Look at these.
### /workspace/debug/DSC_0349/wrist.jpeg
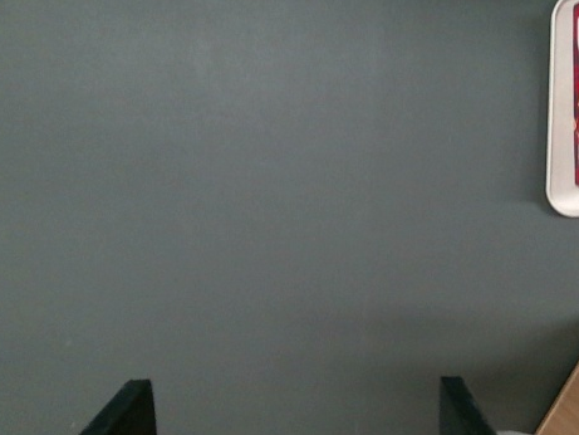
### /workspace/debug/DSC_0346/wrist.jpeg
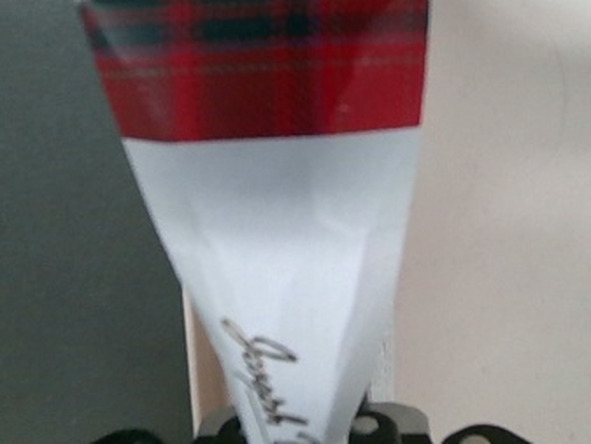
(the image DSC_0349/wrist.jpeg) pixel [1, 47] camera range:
0.616 m
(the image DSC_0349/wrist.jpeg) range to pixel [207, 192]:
0.612 m
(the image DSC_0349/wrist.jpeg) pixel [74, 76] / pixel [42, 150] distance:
0.100 m
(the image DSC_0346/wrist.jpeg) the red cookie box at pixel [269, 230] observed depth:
0.092 m
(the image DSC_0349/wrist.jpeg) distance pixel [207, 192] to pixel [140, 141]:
0.103 m
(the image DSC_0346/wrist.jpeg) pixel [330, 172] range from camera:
0.091 m
